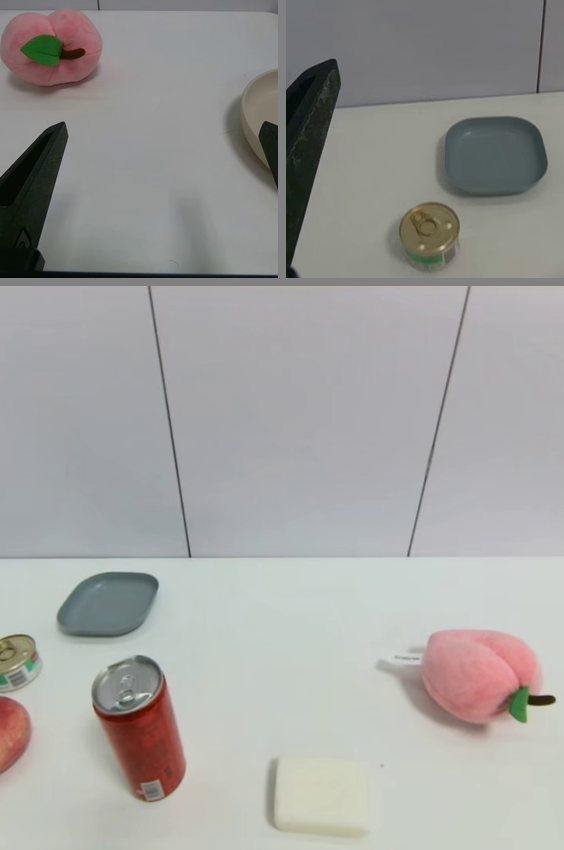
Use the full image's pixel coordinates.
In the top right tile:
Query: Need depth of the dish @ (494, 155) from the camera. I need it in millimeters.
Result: 564 mm
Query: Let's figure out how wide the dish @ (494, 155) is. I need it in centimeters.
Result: 13.7 cm
